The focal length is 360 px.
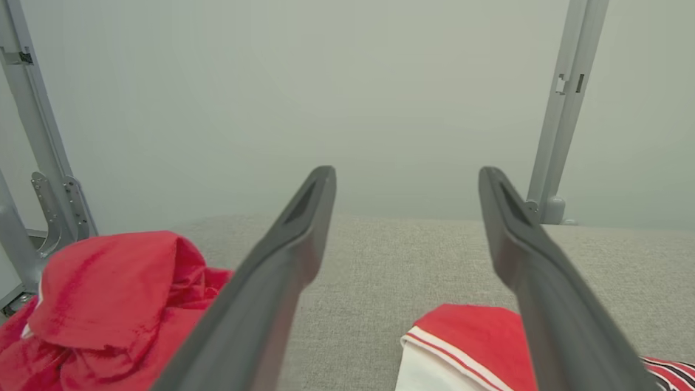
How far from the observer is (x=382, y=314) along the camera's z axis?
31.4 cm

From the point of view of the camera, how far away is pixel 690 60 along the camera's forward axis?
53.5cm

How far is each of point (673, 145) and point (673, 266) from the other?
43.1 cm

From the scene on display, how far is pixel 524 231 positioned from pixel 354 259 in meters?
0.307

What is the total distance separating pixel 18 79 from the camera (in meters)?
0.719

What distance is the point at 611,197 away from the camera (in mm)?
689

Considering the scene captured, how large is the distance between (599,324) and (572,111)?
0.696 metres

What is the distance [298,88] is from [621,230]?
55.8cm

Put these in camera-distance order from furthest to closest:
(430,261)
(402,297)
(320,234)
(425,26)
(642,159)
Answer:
1. (642,159)
2. (425,26)
3. (430,261)
4. (402,297)
5. (320,234)

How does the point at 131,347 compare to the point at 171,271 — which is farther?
the point at 171,271

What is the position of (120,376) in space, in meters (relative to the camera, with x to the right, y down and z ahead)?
(-0.138, 0.110, 0.246)

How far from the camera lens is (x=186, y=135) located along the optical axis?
2.446 feet

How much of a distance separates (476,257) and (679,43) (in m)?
0.571

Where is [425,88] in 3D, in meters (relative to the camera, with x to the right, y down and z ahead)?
(0.140, -0.195, 0.629)

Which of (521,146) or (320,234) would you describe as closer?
(320,234)

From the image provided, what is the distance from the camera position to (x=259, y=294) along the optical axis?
0.072 m

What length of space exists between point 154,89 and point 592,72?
811 mm

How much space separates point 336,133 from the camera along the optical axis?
697 mm

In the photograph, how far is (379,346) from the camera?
287 mm

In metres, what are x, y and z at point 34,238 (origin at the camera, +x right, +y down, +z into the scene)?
(-0.666, 0.089, 0.847)

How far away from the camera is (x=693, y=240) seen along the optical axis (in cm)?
40.0

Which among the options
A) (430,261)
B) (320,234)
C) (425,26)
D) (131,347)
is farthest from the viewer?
(425,26)
